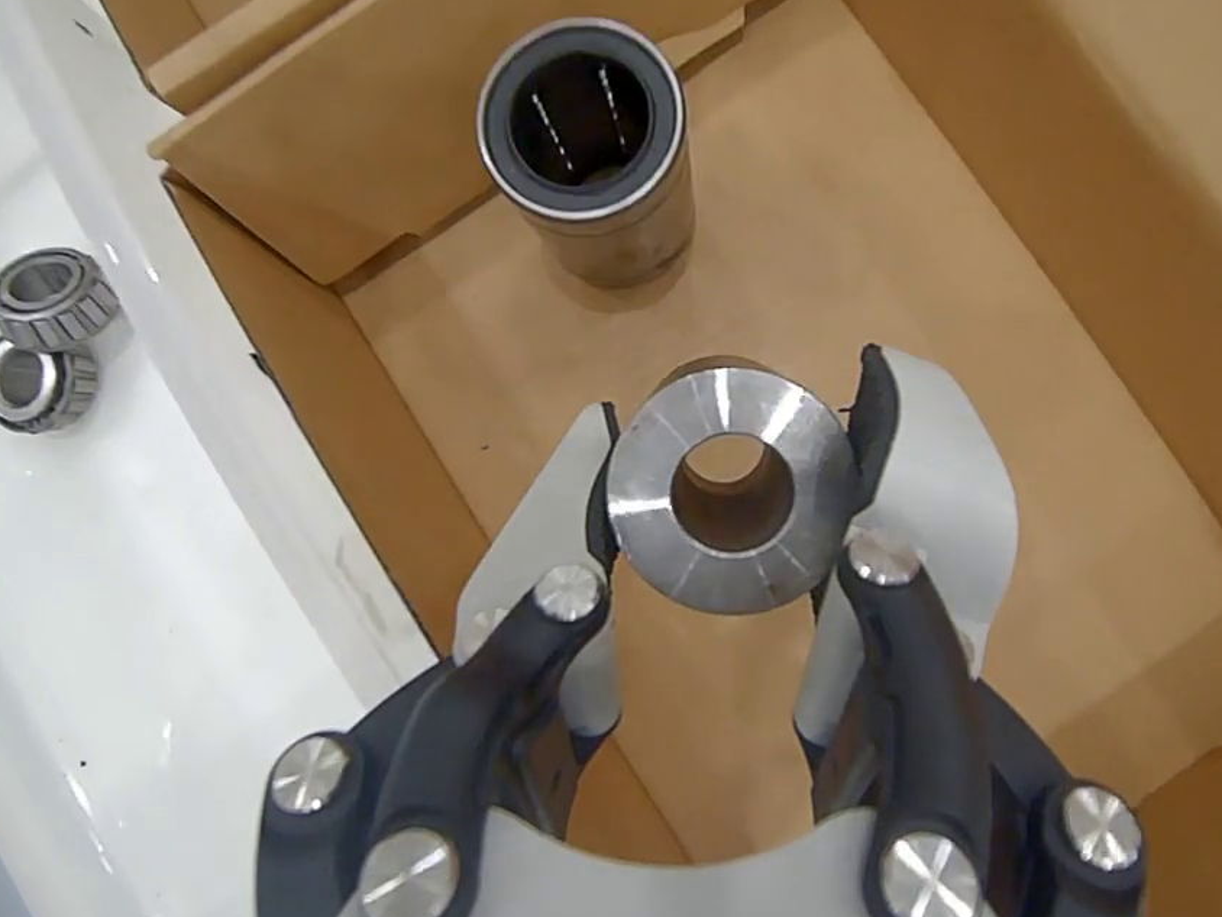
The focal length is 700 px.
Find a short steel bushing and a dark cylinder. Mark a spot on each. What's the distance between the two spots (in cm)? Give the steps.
Short steel bushing: pixel (660, 488), depth ≈ 10.8 cm
Dark cylinder: pixel (587, 148), depth ≈ 19.3 cm
Gap across the image ≈ 8.9 cm
Depth gap = 19.3 - 10.8 = 8.5 cm
Total distance = sqrt(gap across the image^2 + depth gap^2) = sqrt(8.9^2 + 8.5^2) = 12.3 cm
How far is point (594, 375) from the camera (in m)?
0.23
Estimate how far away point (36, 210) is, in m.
0.25
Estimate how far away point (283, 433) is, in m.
0.16
